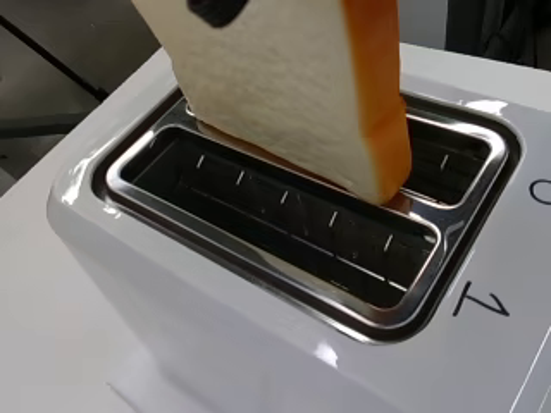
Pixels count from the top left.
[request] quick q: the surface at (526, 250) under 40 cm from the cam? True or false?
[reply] True.
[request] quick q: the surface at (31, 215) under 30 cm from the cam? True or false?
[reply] False.
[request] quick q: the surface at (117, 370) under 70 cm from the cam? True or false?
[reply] True.
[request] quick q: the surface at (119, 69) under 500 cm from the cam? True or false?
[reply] True.
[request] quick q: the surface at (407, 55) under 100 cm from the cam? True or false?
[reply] True.
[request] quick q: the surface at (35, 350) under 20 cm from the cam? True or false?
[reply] False.
